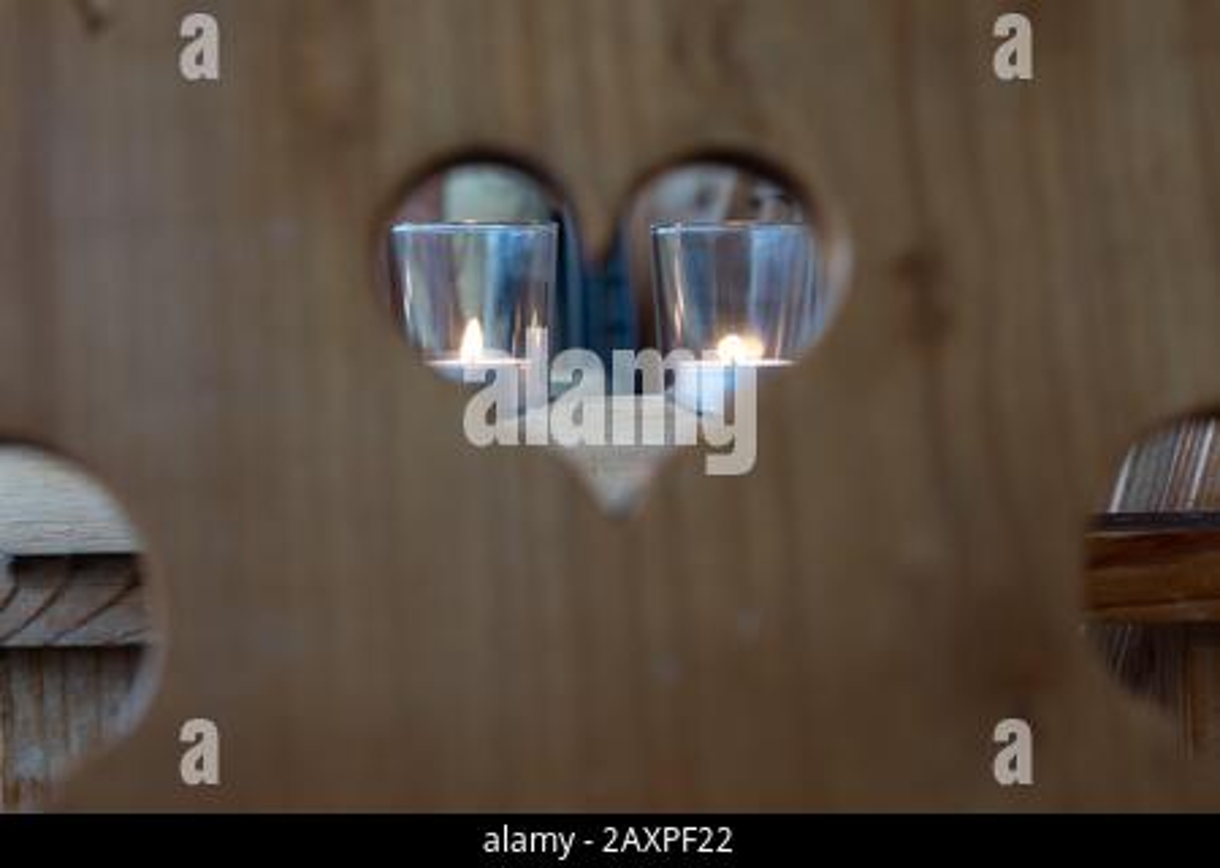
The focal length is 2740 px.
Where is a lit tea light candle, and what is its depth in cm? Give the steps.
Location: (719, 372)
Opposite edges: (676, 400), (763, 348)
Apparent span = √((763 − 676)² + (400 − 348)²) = 101 px
Real span ≈ 3.2 cm
Depth = focal length × real span / apparent span = 2740 × 3.2 / 101 = 86.8 cm
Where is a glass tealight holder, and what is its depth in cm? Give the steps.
Location: (733, 305)
Opposite edges: (689, 408), (765, 223)
Apparent span = √((765 − 689)² + (408 − 223)²) = 200 px
Real span ≈ 6.6 cm
Depth = focal length × real span / apparent span = 2740 × 6.6 / 200 = 90.4 cm
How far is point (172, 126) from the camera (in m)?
0.588
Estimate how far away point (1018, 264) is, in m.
0.591
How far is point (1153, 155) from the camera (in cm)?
59.3
